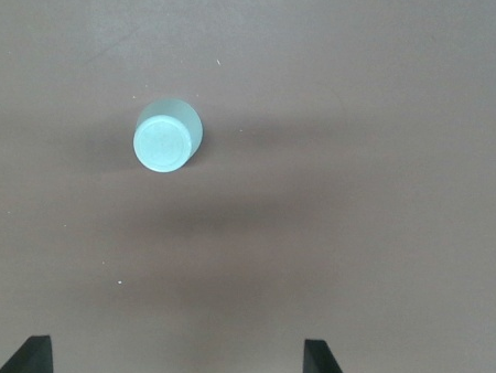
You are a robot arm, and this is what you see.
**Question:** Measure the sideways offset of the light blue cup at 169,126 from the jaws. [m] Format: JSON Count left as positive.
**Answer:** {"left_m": 0.026}

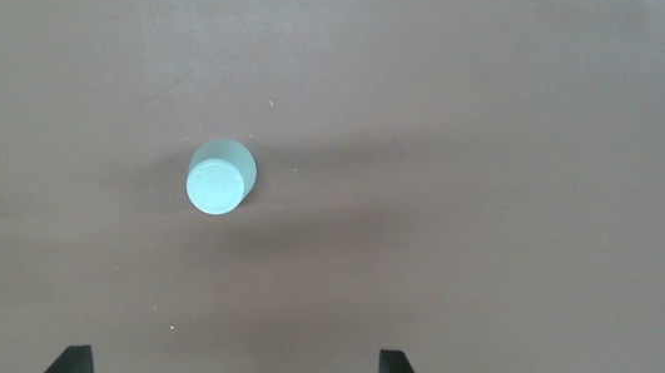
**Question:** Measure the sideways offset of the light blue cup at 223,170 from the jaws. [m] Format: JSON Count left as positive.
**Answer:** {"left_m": 0.033}

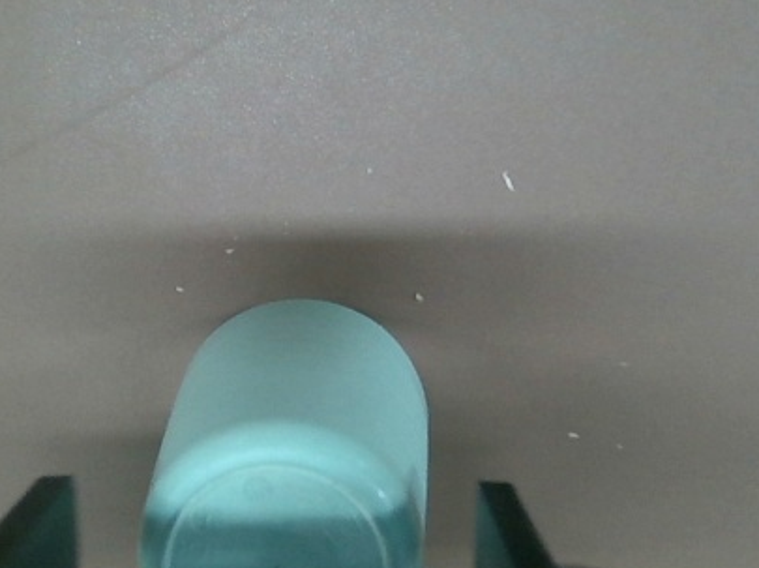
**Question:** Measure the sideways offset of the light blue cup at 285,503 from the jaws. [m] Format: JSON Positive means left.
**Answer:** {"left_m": -0.002}

